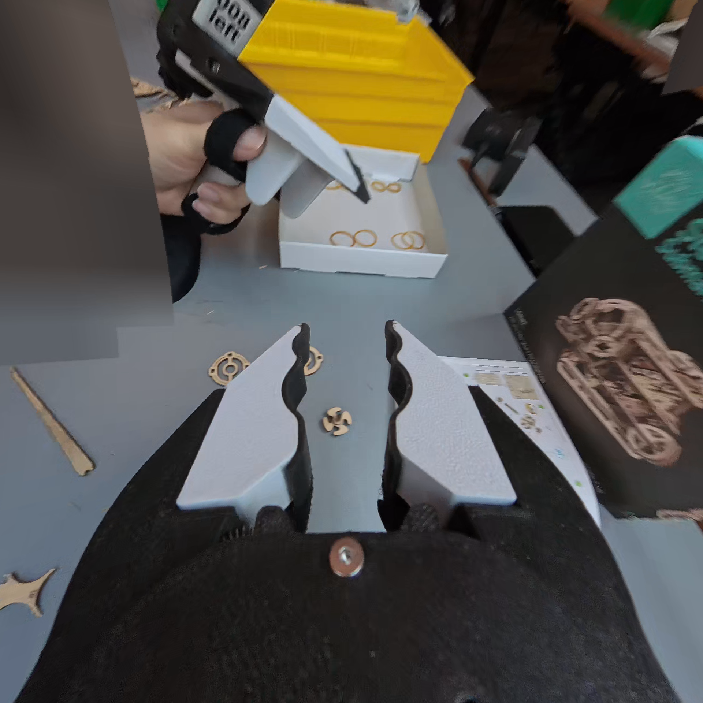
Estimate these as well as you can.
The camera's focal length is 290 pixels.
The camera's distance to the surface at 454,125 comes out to 526 mm.
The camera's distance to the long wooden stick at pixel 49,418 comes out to 201 mm.
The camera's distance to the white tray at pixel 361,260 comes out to 299 mm.
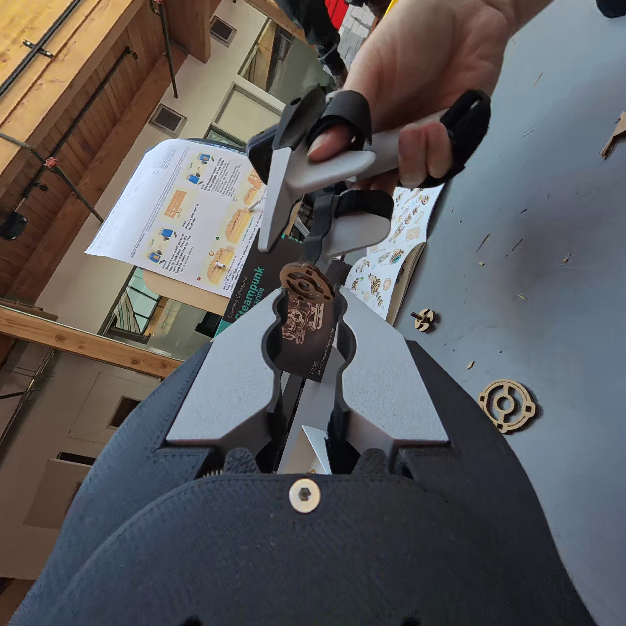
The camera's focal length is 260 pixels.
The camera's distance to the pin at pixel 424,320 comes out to 234 mm.
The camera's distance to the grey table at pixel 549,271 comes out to 159 mm.
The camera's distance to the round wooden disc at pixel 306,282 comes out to 134 mm.
